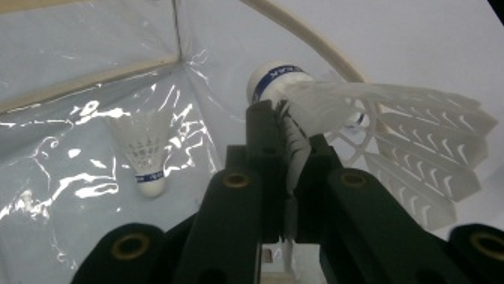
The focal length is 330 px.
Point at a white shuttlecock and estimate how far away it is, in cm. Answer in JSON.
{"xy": [140, 129], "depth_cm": 32.3}
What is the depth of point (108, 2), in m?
0.356
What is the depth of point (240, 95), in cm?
37.1
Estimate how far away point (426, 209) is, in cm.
12.4
